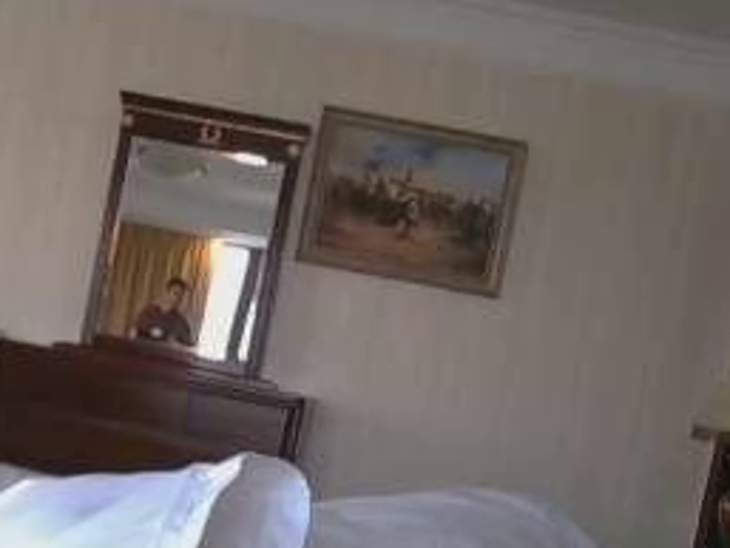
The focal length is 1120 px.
How far is the surface at (433, 424) from me, looking through this camera?
Options: 7.8ft | 14.1ft
14.1ft
Camera-to-surface at (700, 4) range?
Options: 22.1ft | 13.5ft
13.5ft
I'd like the distance from the camera to the surface at (106, 393).
Options: 12.7ft | 2.7ft | 5.8ft
12.7ft
